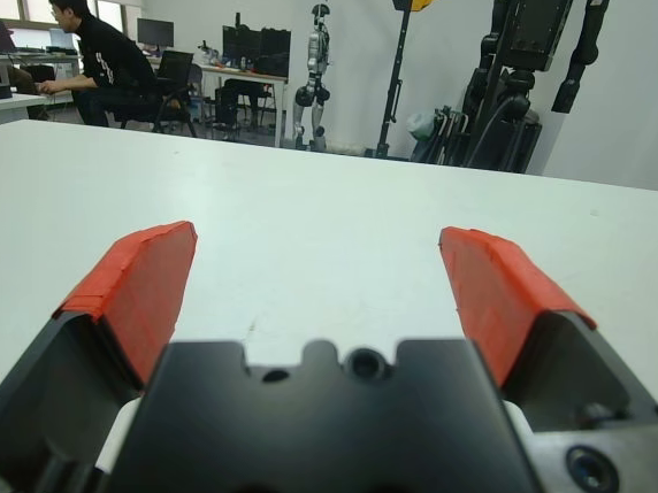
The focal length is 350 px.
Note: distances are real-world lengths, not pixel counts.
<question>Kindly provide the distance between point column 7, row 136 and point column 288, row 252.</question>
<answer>58.3 cm</answer>
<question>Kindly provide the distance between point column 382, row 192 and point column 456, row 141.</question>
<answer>202.7 cm</answer>
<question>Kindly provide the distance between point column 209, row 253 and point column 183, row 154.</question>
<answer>34.3 cm</answer>
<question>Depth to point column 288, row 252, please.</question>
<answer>30.7 cm</answer>
